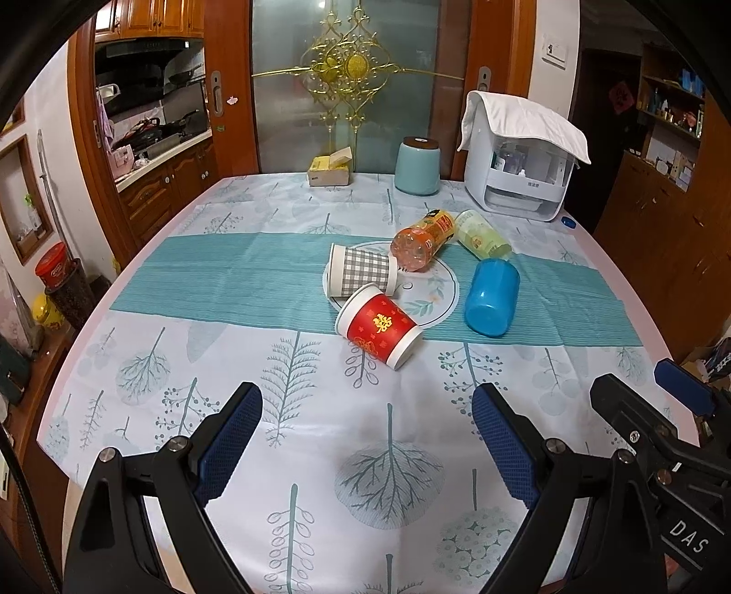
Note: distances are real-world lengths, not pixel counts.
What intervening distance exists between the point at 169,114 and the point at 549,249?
8.691ft

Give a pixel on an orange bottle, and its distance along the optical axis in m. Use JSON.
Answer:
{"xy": [424, 246], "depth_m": 0.390}

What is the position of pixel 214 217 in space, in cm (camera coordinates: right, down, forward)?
(-33.8, -21.1, 55.2)

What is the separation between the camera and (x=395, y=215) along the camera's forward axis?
558mm

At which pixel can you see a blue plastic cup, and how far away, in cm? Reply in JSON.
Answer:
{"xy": [492, 297], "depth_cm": 31.7}

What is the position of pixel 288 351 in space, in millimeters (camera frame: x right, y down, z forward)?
(-88, 47, 319)

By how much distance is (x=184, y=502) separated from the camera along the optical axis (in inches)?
1.83

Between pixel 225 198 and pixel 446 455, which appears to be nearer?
pixel 446 455

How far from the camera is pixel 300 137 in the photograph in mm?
704

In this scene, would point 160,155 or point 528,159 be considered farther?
point 160,155

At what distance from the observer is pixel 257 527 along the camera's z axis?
0.181m

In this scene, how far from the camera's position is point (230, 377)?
0.289 metres

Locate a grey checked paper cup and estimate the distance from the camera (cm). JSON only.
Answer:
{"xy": [362, 274], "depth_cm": 34.2}

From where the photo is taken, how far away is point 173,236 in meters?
0.501

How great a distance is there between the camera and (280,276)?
41.2cm

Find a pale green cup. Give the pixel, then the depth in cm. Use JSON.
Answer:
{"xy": [483, 236], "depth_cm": 42.7}

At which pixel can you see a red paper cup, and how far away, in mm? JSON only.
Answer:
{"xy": [379, 330], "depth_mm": 279}

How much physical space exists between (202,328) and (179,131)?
6.275 ft

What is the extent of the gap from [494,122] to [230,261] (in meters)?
0.572

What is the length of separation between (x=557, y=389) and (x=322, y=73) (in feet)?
2.870

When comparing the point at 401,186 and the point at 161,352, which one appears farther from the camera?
the point at 401,186

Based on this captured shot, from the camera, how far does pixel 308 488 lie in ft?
0.702

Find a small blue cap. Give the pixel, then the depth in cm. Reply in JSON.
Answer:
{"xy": [568, 223], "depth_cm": 62.2}
